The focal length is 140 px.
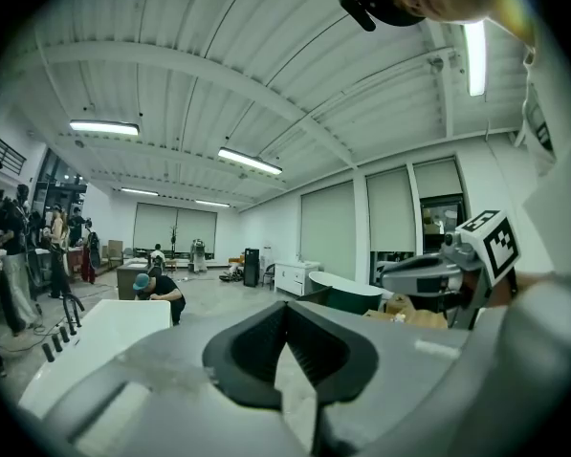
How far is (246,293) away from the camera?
9.895ft

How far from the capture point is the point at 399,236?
1905 mm

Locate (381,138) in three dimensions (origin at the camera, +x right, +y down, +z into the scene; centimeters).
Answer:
(145.7, -136.3, 173.6)

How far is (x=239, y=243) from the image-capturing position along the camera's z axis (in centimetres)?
544.6

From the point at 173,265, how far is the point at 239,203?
3284 millimetres

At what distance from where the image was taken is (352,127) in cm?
164.9

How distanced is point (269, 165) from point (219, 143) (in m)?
0.926

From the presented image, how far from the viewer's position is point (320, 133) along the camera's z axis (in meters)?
1.688

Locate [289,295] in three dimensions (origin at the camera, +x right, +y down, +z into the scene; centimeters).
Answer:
(9.0, 149.0, 299.7)

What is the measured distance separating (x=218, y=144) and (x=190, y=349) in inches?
106.69

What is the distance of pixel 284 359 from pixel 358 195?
102.67 inches

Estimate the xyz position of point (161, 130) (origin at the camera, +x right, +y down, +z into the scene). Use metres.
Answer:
(-1.858, -1.482, 1.472)

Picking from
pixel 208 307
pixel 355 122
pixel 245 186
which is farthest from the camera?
pixel 245 186

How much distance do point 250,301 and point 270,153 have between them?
2.830 m

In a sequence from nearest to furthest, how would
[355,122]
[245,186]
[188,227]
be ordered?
[355,122] < [245,186] < [188,227]

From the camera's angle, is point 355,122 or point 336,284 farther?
point 336,284

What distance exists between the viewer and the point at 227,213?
5185 millimetres

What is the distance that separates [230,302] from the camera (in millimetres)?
2490

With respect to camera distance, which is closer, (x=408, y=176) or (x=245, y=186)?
(x=408, y=176)

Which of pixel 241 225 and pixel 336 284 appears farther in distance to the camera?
pixel 241 225

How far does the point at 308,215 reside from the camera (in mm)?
3405

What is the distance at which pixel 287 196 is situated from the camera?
3890 mm

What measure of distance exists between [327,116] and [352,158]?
0.967 metres
